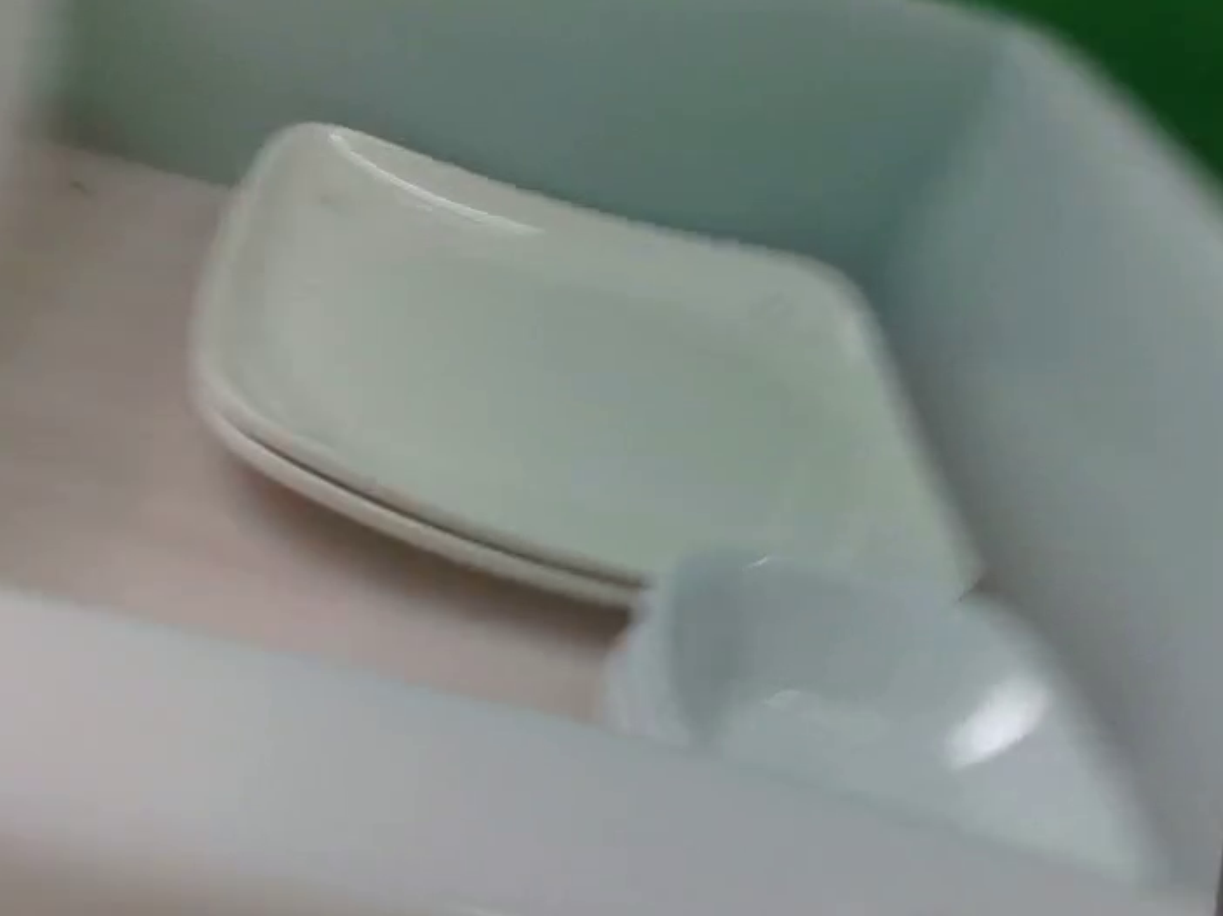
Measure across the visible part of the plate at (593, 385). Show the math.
Real size ≈ 23.2 cm
Edge pixels: (206, 281), (941, 488)
Size in the image = √((941 - 206)² + (488 - 281)²) = 764 px
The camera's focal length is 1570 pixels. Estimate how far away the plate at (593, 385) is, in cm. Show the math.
Depth = focal length × real size / size in the image = 1570 × 23.2 / 764 = 47.7 cm
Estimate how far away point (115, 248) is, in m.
0.52
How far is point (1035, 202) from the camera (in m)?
0.53
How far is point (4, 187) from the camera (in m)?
0.53
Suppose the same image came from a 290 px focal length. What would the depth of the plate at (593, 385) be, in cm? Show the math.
Depth = focal length × real size / size in the image = 290 × 23.2 / 764 = 8.8 cm
